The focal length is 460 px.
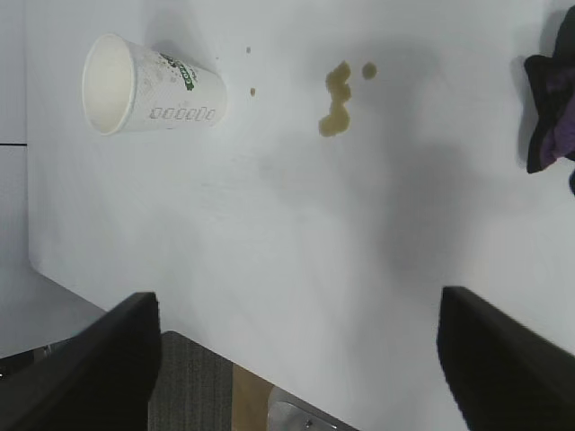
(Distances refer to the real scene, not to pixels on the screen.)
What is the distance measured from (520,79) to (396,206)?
0.12 m

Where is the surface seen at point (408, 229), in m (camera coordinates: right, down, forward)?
(0.090, 0.019, 0.351)

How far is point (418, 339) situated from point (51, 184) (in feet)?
2.08

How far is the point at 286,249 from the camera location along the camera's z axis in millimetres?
432

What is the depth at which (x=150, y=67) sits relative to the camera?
389mm

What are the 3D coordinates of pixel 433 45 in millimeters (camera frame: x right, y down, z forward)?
(101, -114, 328)

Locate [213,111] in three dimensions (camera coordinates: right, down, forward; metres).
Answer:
(-0.079, -0.094, 0.458)

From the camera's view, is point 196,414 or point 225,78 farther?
point 196,414

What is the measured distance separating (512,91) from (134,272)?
496 millimetres

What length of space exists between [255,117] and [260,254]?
5.35 inches

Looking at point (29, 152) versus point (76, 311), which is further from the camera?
point (76, 311)

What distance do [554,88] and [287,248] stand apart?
25.6 cm

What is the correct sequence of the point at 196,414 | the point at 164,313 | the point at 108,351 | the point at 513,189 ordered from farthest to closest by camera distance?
the point at 196,414 → the point at 164,313 → the point at 513,189 → the point at 108,351

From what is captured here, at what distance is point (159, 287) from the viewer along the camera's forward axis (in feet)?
1.88

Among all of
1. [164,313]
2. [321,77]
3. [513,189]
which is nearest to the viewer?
[513,189]

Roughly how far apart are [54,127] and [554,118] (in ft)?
2.28

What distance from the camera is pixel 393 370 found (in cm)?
36.9

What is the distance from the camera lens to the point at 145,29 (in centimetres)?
54.4

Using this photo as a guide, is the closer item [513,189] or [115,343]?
[115,343]

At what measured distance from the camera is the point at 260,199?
448 millimetres

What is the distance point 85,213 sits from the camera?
678 mm

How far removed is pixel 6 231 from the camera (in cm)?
81.9

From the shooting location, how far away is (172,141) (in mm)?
530
